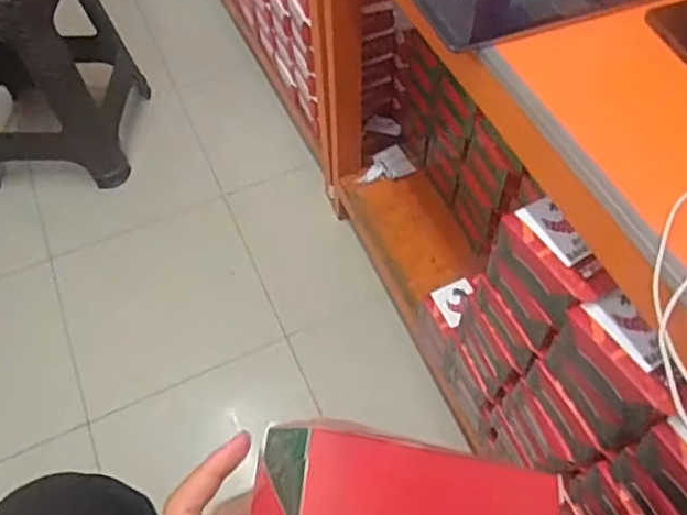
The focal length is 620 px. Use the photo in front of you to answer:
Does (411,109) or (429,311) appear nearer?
(429,311)

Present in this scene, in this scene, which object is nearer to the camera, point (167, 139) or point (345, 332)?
point (345, 332)

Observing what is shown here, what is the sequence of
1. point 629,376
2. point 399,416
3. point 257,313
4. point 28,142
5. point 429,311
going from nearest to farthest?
point 629,376
point 429,311
point 399,416
point 257,313
point 28,142

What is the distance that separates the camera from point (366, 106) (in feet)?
4.517

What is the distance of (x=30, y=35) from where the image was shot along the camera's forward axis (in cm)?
125.6

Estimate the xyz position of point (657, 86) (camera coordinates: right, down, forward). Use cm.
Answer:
(29.3, -16.0, 56.0)

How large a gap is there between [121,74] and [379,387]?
3.173 ft

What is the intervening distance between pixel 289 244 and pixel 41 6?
69.5cm

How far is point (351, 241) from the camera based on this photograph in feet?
4.592

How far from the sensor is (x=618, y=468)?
60.9 centimetres

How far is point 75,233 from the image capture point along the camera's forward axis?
1.442m

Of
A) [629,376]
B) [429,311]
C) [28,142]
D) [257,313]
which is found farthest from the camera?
[28,142]

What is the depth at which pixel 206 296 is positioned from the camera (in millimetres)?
1364

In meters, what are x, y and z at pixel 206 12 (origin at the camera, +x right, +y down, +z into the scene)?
(-0.452, -0.812, 2.034)

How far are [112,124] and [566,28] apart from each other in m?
1.170

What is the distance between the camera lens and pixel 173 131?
156.0 cm

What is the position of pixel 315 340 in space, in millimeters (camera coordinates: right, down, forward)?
(-55, 166, 1274)

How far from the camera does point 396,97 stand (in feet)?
4.303

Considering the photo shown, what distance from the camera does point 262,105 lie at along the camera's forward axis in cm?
166.0

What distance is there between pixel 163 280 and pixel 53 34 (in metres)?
0.557

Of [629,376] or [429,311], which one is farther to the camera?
[429,311]

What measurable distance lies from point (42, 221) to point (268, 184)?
51.5 centimetres

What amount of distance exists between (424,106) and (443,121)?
0.098 m
